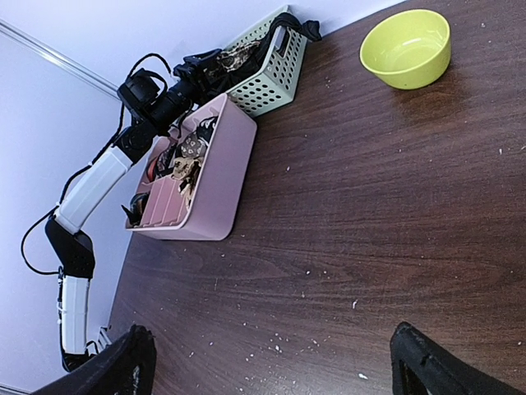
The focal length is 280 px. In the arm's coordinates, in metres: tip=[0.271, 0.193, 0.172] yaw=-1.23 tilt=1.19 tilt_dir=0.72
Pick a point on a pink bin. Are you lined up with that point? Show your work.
Pink bin: at (209, 218)
Spot straight below the gripper: (405, 344)
Offset right in the picture ≈ -0.209 m
Offset up in the picture ≈ 0.186 m
Picture right, in the arm's axes = (cos(yaw), sin(yaw)) = (cos(-1.23), sin(-1.23)) = (0.334, -0.942)
Picture up, in the arm's axes = (-sin(yaw), cos(yaw)) = (0.942, 0.334)
Move = offset right * picture right + offset up * picture up = -0.209 * (0.334, -0.942) + 0.186 * (0.942, 0.334) = (0.105, 0.259) m
Target = tip + move = (0.271, 0.193) + (0.105, 0.259) = (0.376, 0.452) m
Distance to move = sqrt(0.105^2 + 0.259^2) = 0.279 m
Lined up (within 0.02 m)? 0.279 >= 0.02, so no
